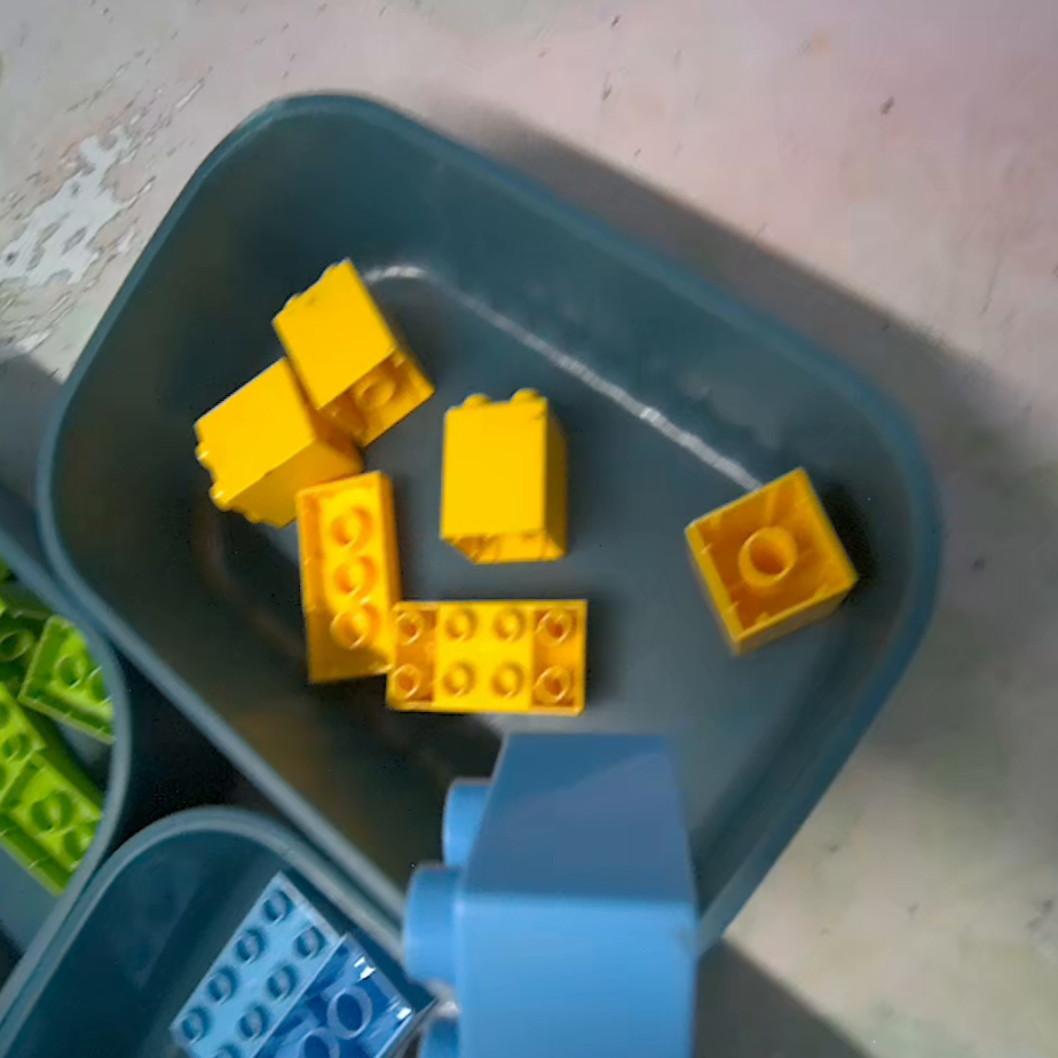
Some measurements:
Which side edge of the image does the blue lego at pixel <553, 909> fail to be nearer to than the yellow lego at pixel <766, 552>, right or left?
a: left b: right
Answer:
b
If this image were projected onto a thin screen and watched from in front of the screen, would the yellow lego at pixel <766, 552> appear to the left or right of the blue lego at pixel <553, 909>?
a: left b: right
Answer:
b
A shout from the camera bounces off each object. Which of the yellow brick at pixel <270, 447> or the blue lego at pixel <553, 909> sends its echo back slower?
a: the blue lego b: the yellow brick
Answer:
b
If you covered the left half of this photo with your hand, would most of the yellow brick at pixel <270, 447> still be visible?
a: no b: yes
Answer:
a
